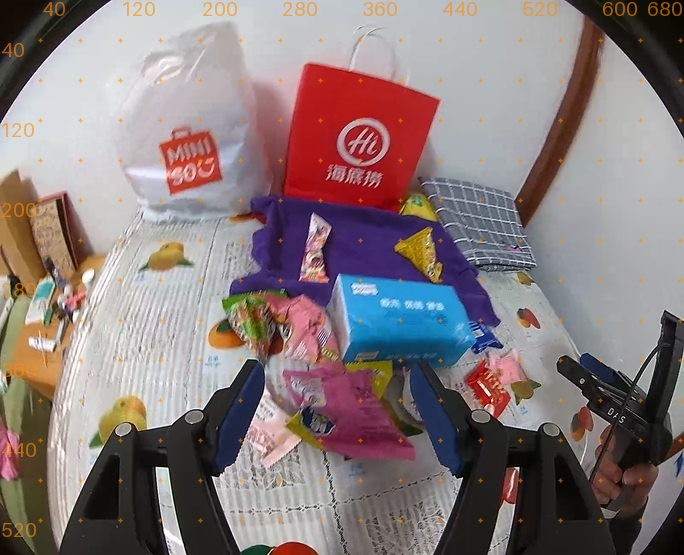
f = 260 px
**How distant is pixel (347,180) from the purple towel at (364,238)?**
The 3D distance between the purple towel at (364,238) and pixel (347,180) comes to 107 mm.

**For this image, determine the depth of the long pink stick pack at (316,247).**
From the look of it, the long pink stick pack at (316,247) is 357 mm from the camera.

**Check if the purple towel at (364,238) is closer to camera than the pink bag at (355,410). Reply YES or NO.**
NO

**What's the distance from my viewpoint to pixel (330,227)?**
The camera sees pixel (330,227) at a depth of 442 mm.

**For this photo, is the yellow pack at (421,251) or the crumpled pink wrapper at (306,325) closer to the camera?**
Between the crumpled pink wrapper at (306,325) and the yellow pack at (421,251), the nearer to the camera turns out to be the crumpled pink wrapper.

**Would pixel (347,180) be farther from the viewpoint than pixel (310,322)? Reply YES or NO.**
YES

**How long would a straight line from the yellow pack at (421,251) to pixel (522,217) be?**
In the real scene, the yellow pack at (421,251) and pixel (522,217) are separated by 547 mm, point to point.

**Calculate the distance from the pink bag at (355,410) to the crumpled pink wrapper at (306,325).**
Between the pink bag at (355,410) and the crumpled pink wrapper at (306,325), the distance is 88 mm.

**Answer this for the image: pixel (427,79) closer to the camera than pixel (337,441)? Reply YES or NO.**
NO

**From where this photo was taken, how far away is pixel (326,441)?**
The range from the camera to pixel (326,441) is 181 mm.

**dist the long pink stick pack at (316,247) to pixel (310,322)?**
Between the long pink stick pack at (316,247) and pixel (310,322), the distance is 152 mm.

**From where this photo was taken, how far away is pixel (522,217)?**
The camera sees pixel (522,217) at a depth of 654 mm.

